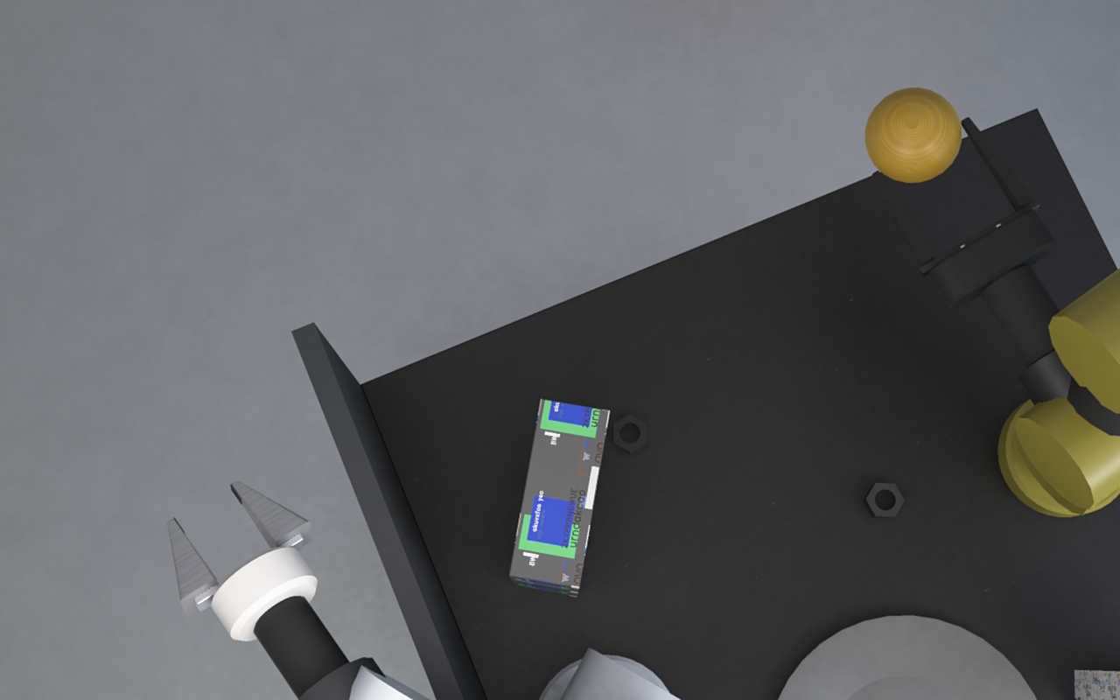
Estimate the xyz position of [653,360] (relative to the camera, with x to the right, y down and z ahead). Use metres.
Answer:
(0.092, 0.011, 1.550)

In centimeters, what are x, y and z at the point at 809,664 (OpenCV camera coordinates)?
(23.5, 29.6, 147.6)

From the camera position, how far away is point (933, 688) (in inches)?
58.49

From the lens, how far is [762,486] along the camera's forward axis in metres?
1.53

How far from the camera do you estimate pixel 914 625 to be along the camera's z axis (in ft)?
4.87

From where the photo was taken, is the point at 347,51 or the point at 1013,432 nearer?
the point at 1013,432

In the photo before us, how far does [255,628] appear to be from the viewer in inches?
47.72

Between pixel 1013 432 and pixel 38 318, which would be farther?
pixel 38 318

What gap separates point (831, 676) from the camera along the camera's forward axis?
148.0cm

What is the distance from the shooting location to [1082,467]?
48.96 inches

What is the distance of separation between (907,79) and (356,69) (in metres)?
0.89

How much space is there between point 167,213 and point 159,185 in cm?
4.8

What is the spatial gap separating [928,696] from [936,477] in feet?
0.68

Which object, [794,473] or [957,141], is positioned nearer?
[957,141]

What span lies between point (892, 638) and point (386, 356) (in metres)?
1.16

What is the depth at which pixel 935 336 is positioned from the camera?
155.4cm

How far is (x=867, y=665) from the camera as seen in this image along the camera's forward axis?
1.49 m

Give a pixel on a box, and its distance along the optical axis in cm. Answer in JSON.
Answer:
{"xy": [558, 498], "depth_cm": 130.6}
